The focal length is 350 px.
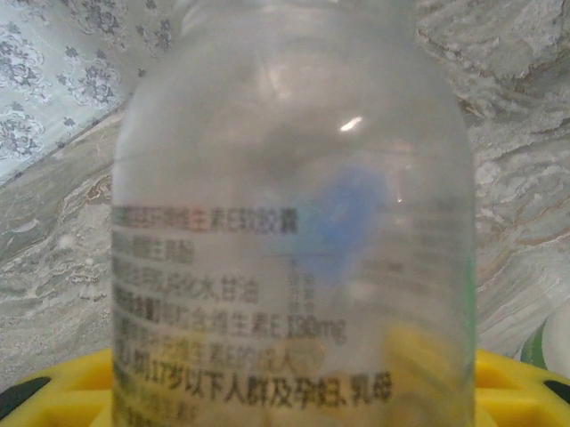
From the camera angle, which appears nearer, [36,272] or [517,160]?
[517,160]

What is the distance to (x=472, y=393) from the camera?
5.9 cm

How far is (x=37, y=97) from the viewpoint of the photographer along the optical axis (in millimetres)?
418

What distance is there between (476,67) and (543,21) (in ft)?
0.30

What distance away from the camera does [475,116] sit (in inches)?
11.81

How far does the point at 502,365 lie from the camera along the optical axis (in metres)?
0.07

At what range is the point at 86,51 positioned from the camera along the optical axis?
1.399 feet

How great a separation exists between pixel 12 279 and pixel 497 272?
41.1 cm

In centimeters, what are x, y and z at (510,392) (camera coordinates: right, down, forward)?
(3.7, 3.0, 5.8)

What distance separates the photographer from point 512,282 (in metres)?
0.21

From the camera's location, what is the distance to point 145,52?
470 millimetres

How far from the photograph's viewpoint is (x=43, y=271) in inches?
12.80

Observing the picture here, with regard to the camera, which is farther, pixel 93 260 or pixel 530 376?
pixel 93 260

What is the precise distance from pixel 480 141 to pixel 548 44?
0.14 metres

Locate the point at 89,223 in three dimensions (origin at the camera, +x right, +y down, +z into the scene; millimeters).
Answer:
(-200, 10, 347)

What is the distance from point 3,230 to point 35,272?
0.10m

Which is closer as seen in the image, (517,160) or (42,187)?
(517,160)

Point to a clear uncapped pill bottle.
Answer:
[293, 221]
